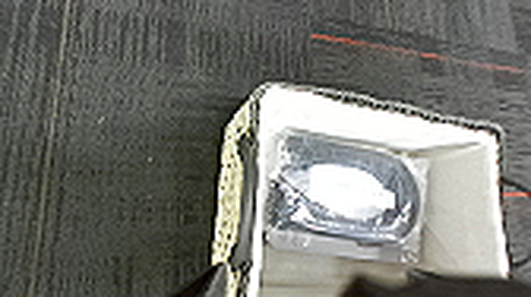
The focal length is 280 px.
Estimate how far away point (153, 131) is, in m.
0.45
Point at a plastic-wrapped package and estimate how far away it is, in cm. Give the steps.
Position in the image: (346, 197)
Edges: (338, 255), (352, 142)
Apparent span = √((352 - 338)² + (255 - 142)²) = 114 px
Real span ≈ 17.9 cm
Distance = focal length · real span / apparent span = 280 · 17.9 / 114 = 44.0 cm
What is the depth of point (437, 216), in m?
0.47
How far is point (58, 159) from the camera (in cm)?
40.1
